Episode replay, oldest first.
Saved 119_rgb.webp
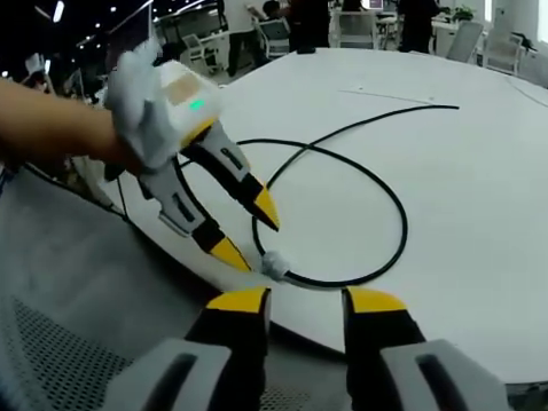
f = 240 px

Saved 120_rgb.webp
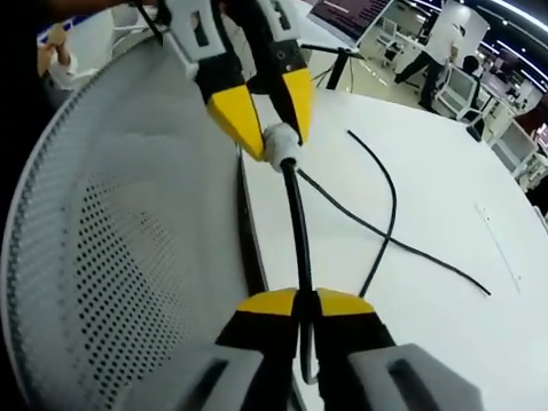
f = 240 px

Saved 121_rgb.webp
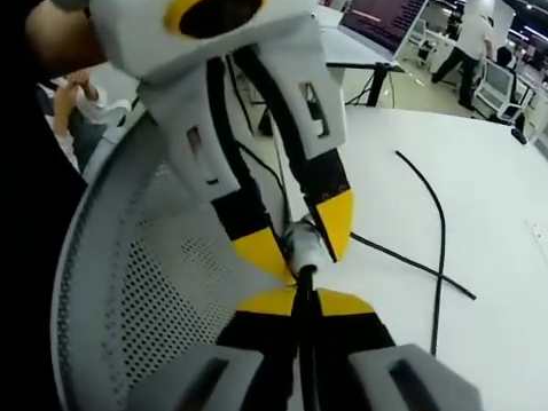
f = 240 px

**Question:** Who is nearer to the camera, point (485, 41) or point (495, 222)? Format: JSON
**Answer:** {"value": "point (495, 222)"}

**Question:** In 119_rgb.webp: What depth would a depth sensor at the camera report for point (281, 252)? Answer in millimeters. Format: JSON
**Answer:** {"value_mm": 287}

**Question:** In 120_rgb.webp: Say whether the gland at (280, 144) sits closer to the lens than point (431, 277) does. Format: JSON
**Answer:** {"value": true}

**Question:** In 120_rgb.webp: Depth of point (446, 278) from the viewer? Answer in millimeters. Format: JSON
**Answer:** {"value_mm": 328}

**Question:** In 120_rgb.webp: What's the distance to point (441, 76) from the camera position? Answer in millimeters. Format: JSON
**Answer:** {"value_mm": 2515}

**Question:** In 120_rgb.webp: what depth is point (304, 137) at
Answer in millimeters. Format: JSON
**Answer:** {"value_mm": 144}

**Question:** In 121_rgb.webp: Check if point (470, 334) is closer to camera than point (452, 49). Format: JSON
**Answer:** {"value": true}

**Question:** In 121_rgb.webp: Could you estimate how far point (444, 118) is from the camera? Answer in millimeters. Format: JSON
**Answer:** {"value_mm": 603}

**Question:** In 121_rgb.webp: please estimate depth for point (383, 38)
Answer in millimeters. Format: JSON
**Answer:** {"value_mm": 463}

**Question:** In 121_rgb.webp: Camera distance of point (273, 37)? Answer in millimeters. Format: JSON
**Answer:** {"value_mm": 83}

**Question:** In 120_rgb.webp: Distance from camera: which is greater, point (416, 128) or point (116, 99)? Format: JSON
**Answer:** {"value": "point (416, 128)"}

